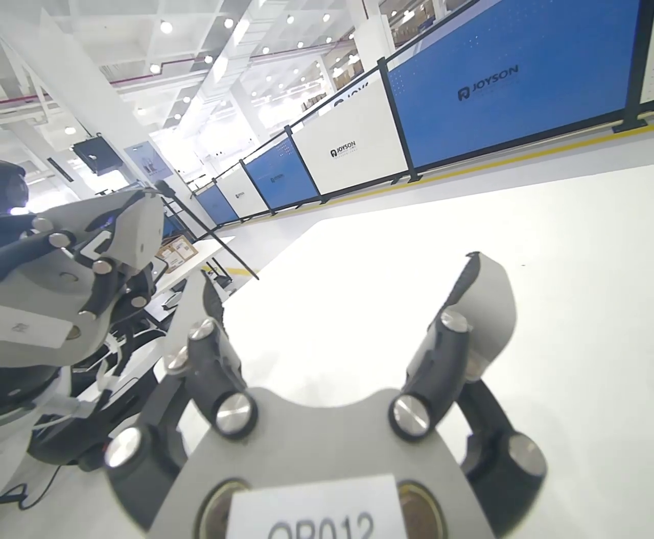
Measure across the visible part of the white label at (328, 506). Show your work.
Real size ~ 3.3 cm
Opposite edges: (231, 506), (399, 506)
Size in pixels = 399 - 231 = 168 px
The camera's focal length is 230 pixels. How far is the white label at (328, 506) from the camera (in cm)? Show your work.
Depth = focal length * real size / size in pixels = 230 * 3.3 / 168 = 4.5 cm
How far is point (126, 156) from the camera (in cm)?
278.7
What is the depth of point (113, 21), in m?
2.920
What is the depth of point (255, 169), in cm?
338.1
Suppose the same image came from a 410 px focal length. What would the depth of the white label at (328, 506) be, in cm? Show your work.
Depth = focal length * real size / size in pixels = 410 * 3.3 / 168 = 8.1 cm
